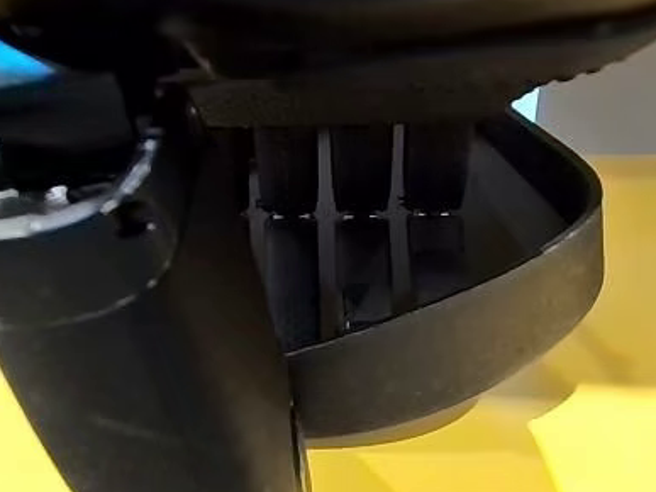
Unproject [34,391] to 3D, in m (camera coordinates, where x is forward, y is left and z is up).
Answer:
(0.060, 0.035, -0.017)

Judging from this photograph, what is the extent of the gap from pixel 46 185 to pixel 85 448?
0.03m

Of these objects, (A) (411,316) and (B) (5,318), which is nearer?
(B) (5,318)

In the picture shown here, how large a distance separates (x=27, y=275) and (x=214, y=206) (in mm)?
22

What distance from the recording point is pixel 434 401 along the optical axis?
8.9 cm

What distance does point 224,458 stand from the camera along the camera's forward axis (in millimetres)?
69

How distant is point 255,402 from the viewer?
70 millimetres

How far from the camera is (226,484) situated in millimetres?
70

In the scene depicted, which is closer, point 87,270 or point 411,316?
point 87,270

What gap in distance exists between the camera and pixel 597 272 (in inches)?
4.12

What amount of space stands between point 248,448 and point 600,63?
0.215 feet

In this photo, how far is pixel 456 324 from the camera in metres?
0.09

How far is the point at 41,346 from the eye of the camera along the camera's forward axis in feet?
0.19

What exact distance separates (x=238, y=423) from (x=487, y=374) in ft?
0.15

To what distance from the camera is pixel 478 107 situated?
2.86 inches

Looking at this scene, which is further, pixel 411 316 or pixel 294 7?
pixel 411 316

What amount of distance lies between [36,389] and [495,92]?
68 millimetres

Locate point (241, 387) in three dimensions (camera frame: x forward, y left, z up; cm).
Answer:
(6.8, 1.2, -1.9)

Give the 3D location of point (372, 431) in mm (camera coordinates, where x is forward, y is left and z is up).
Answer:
(87, -7, -31)

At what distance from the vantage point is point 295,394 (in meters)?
0.08
